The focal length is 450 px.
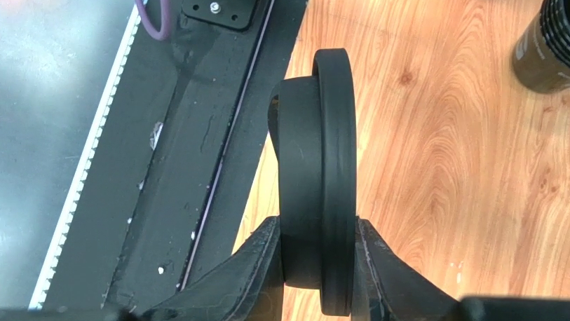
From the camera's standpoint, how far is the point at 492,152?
1.399 feet

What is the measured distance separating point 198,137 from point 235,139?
35 mm

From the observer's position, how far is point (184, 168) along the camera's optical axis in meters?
0.445

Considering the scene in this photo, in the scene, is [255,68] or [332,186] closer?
[332,186]

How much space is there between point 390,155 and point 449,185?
0.063m

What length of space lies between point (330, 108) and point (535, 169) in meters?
0.374

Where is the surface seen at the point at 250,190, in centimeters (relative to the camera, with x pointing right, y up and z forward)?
(-3.2, -2.9, 44.1)

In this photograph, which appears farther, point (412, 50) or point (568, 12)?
point (412, 50)

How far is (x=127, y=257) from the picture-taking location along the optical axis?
0.433 m

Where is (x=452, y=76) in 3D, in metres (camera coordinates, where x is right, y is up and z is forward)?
(0.167, 0.083, 0.441)

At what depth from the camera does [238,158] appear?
45.0 centimetres

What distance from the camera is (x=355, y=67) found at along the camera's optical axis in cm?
45.0

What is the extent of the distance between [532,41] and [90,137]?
0.415 metres

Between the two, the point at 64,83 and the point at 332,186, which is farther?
the point at 64,83

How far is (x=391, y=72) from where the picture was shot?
44.7cm

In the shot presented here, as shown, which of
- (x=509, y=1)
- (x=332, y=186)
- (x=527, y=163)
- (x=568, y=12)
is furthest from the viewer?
(x=509, y=1)

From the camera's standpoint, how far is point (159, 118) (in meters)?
0.452

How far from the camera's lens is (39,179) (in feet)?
1.483

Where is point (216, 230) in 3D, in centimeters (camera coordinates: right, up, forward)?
(-6.5, -6.9, 44.2)

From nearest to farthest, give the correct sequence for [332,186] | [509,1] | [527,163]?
[332,186], [527,163], [509,1]

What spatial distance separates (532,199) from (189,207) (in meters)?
0.329

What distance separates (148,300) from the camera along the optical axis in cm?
42.7
